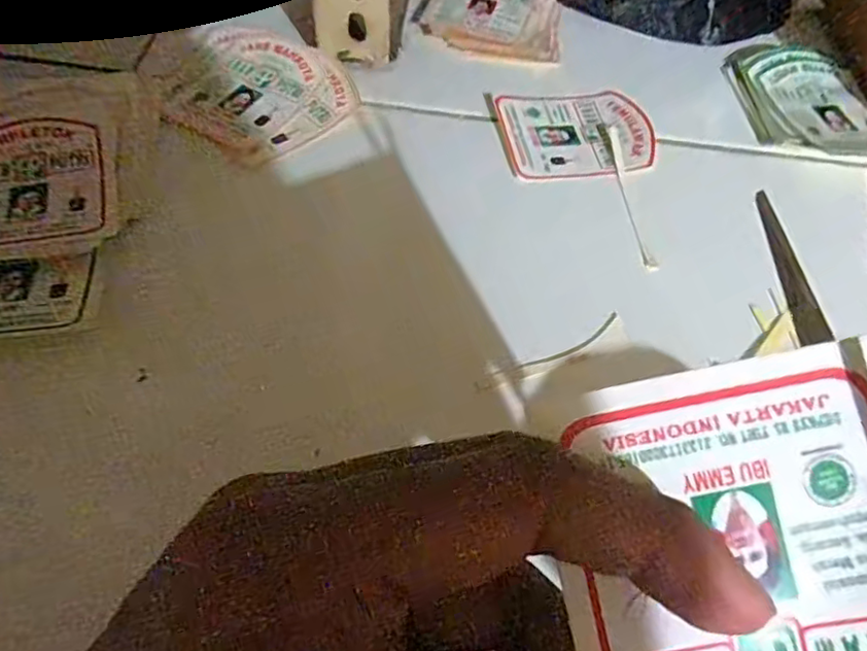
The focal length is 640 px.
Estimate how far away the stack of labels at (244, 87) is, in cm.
29.3
